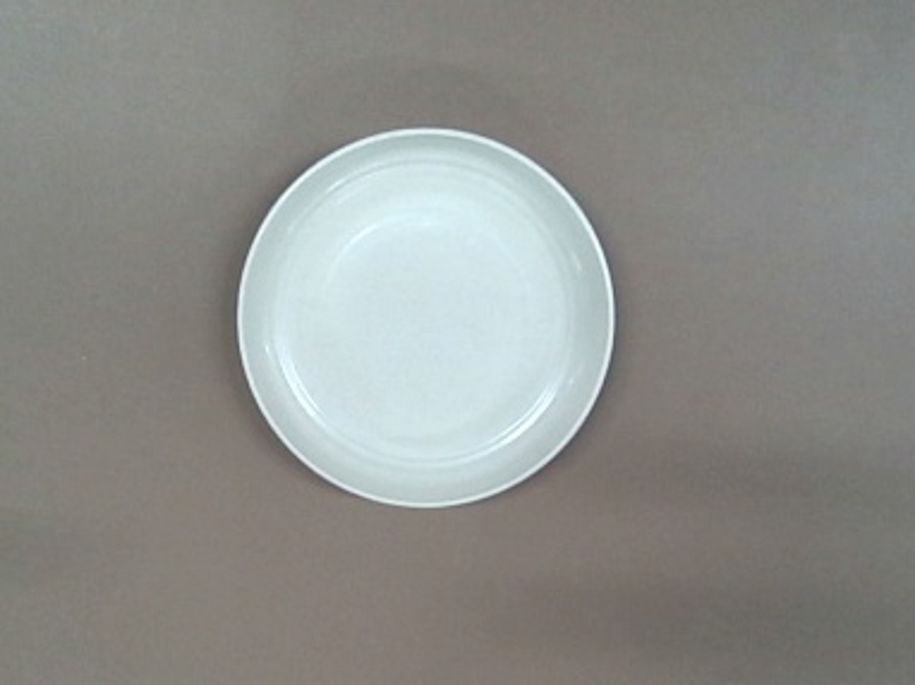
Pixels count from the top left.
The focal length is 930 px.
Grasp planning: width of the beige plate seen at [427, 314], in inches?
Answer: roughly 7.8 inches
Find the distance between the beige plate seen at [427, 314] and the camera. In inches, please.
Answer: roughly 19.9 inches
